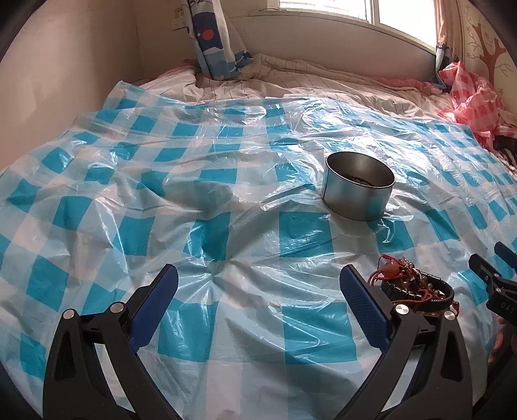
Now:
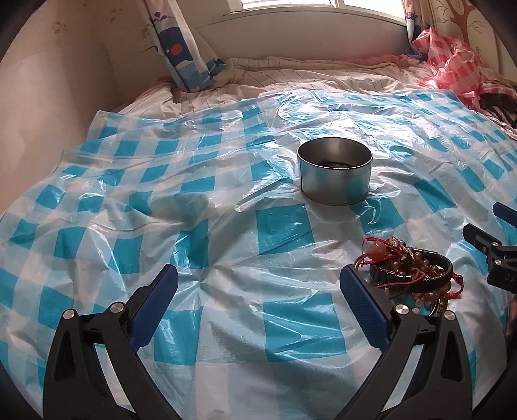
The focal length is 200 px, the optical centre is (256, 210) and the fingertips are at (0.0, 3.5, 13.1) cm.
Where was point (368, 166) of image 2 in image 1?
[390, 188]
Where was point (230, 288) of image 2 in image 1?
[248, 286]
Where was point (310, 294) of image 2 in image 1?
[327, 301]
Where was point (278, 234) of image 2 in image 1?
[299, 239]
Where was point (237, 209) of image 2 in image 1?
[262, 207]
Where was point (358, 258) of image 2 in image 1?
[373, 273]
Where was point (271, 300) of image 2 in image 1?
[290, 303]
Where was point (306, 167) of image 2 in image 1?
[333, 177]
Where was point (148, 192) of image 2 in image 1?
[164, 172]
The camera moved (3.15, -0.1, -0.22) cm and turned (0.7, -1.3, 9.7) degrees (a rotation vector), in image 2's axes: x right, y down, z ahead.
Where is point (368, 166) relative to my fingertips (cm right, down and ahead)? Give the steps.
In image 1: (390, 188)
Lens distortion: too large to triangulate
Depth by eye ~ 19.7 cm
Right of the camera ~ 12.7 cm
Down from the camera ~ -5.0 cm
From the fingertips = (right, down, depth) - fingertips = (12.7, -5.0, 19.7) - (0.0, 3.5, 13.1) = (12.7, -8.5, 6.6) cm
Between the fingers? no
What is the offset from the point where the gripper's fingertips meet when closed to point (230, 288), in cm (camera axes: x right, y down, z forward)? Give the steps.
In image 1: (248, 286)
Lens distortion: small
With the camera's turn undone = (248, 286) rotated by (-0.7, 1.3, -9.7) degrees = (266, 289)
Disparity in x = 266 - 230 = 36 px
Pixels from centre = 266 - 256 = 10 px
Depth = (focal length * move right - pixels from centre * move ahead) / disparity = (200 * 3.15 - 10 * (-0.22)) / 36 = (630 - (-2.2)) / 36 = 632.2 / 36 = 17.6 cm
Right of the camera ~ -2.4 cm
Down from the camera ~ 7.2 cm
From the fingertips = (right, down, depth) - fingertips = (-2.4, 7.2, 17.6) - (0.0, 3.5, 13.1) = (-2.4, 3.7, 4.5) cm
Between the fingers? no
